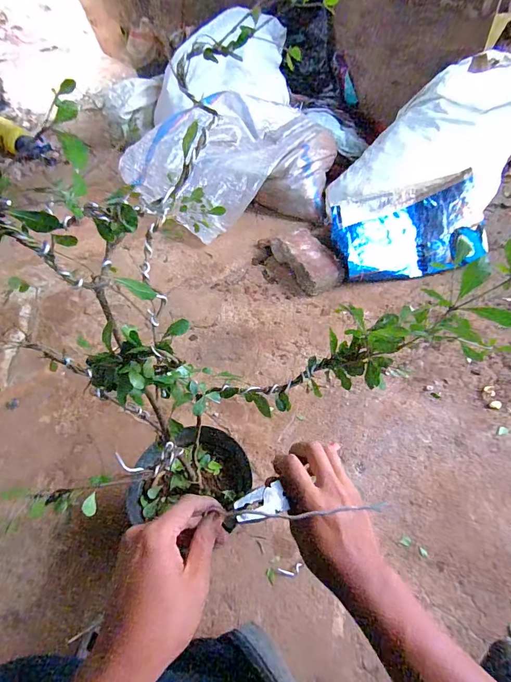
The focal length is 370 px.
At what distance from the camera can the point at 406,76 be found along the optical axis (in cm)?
119.3

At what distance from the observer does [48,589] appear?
557 millimetres

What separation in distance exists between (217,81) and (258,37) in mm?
188

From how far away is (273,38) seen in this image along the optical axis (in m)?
1.247

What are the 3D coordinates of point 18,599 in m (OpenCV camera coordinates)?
(-0.352, 0.384, 0.549)

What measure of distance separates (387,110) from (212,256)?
2.745ft

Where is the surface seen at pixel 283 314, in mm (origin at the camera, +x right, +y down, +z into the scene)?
(68, -63, 891)

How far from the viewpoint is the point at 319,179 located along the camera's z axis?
3.669 feet

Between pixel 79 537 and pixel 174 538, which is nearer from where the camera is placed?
pixel 174 538

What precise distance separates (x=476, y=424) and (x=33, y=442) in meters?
0.836

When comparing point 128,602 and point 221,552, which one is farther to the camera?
point 221,552

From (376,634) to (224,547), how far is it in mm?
301

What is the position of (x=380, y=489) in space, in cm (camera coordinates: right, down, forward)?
(21.0, 24.9, 62.2)

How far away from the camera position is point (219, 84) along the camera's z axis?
4.131 feet

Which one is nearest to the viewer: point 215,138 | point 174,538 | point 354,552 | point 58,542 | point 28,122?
point 174,538

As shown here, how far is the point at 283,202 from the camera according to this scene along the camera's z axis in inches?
44.07

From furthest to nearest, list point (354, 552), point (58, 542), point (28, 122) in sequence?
1. point (28, 122)
2. point (58, 542)
3. point (354, 552)

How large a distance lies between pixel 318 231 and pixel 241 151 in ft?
1.057

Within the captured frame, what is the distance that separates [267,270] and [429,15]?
888 millimetres

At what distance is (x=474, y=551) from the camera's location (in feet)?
1.829

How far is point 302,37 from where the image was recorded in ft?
4.276

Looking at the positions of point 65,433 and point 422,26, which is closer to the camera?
point 65,433

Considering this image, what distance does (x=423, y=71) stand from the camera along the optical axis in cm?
114.9
